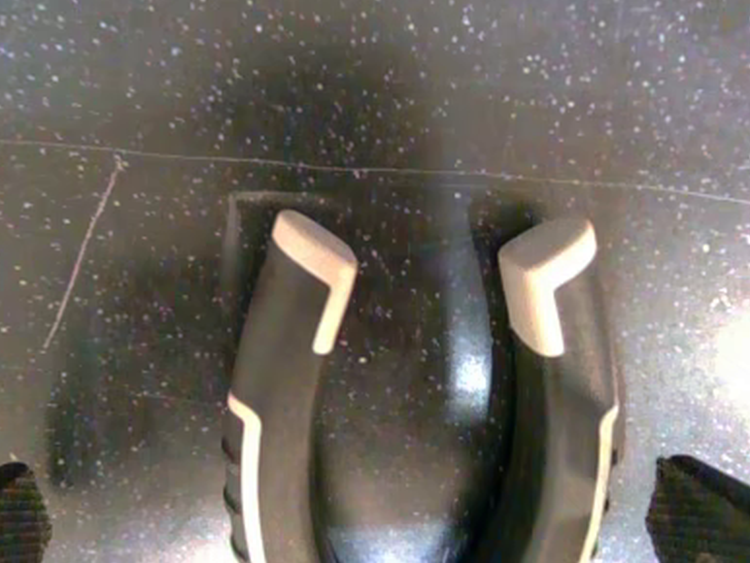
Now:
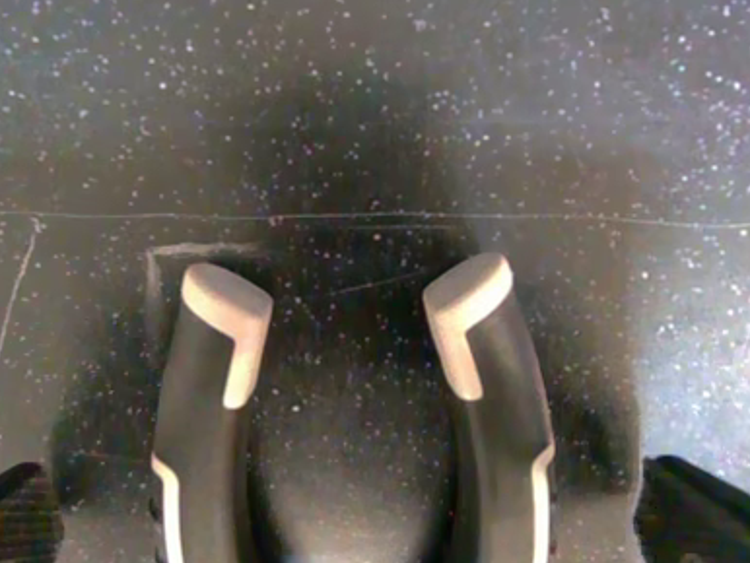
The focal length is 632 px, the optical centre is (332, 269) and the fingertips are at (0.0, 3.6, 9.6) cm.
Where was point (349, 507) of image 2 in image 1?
[404, 458]
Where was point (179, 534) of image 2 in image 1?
[257, 473]
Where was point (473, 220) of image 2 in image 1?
[550, 184]
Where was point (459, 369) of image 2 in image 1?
[542, 326]
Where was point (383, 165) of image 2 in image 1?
[470, 125]
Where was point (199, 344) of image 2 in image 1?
[291, 288]
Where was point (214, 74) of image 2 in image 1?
[311, 21]
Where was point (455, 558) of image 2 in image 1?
[509, 510]
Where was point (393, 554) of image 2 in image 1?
[442, 505]
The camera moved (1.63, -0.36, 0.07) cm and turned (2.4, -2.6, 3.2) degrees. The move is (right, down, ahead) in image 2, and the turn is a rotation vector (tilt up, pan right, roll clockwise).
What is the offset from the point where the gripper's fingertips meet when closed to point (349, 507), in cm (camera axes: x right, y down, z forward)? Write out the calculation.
In image 1: (404, 458)
Lens distortion: small
With the camera's turn undone = (404, 458) rotated by (-2.4, 2.6, -3.2) degrees = (446, 483)
Shift in x = 446 - 349 = 97 px
Pixels from centre = 446 - 332 = 114 px
Depth = (focal length * move right - pixels from centre * move ahead) / shift = (632 * 1.63 - 114 * 0.07) / 97 = (1030.16 - 7.98) / 97 = 1022.18 / 97 = 10.5 cm
Right of the camera = (x - centre x) * depth / focal length = (349 - 332) * 10.5 / 632 = 0.3 cm
Down from the camera = (y - centre y) * depth / focal length = (507 - 269) * 10.5 / 632 = 4.0 cm
Offset = (right, down, depth) - fingertips = (0.3, 4.0, 10.5) - (0.0, 3.6, 9.6) = (0.3, 0.4, 0.9) cm
If I closed now, would that point be between the fingertips? maybe
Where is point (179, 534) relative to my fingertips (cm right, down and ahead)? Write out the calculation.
In image 1: (257, 473)
Lens distortion: small
With the camera's turn undone = (257, 473) rotated by (-2.4, 2.6, -3.2) degrees = (297, 505)
Shift in x = 297 - 179 = 118 px
Pixels from centre = 297 - 332 = -35 px
Depth = (focal length * move right - pixels from centre * move ahead) / shift = (632 * 1.63 - (-35) * 0.07) / 118 = (1030.16 - (-2.45)) / 118 = 1032.61 / 118 = 8.8 cm
Right of the camera = (x - centre x) * depth / focal length = (179 - 332) * 8.8 / 632 = -2.1 cm
Down from the camera = (y - centre y) * depth / focal length = (534 - 269) * 8.8 / 632 = 3.7 cm
Offset = (right, down, depth) - fingertips = (-2.1, 3.7, 8.8) - (0.0, 3.6, 9.6) = (-2.1, 0.1, -0.8) cm
If I closed now, would that point be between the fingertips? maybe
